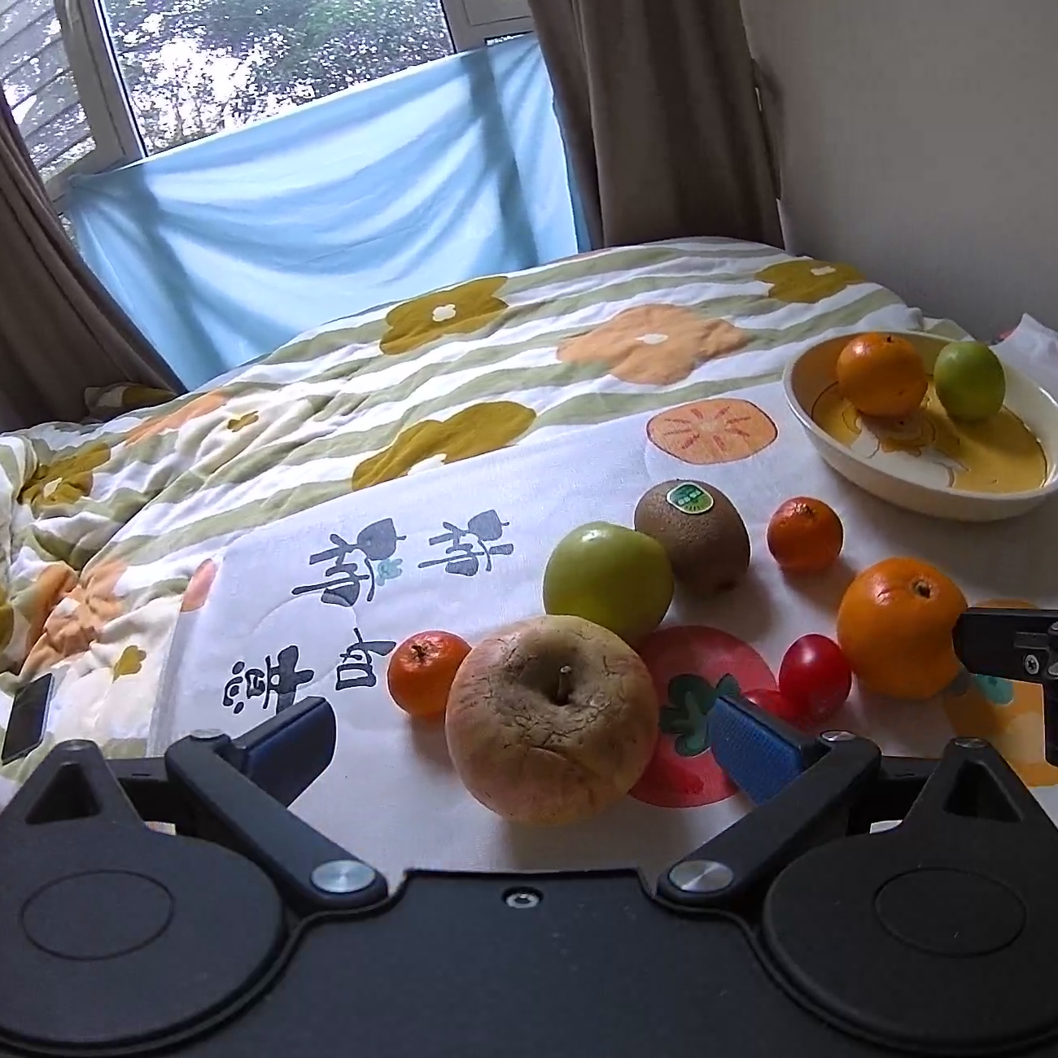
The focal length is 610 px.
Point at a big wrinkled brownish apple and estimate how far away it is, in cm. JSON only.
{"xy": [553, 710], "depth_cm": 17.9}
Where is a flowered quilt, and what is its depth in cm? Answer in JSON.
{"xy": [65, 556], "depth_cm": 81.0}
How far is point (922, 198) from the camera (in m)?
0.799
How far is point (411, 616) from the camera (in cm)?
30.3
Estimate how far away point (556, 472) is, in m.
0.367
